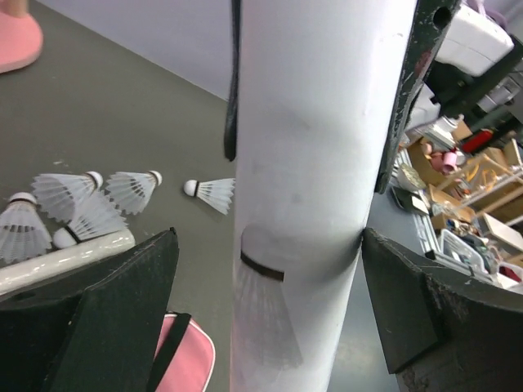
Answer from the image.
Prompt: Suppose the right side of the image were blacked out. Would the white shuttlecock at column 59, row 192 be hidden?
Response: No.

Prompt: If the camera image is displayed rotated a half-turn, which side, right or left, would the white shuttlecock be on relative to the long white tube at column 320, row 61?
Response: Right.

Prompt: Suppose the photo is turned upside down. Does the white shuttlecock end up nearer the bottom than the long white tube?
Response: No.

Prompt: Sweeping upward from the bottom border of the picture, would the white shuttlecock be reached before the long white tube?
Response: Yes.

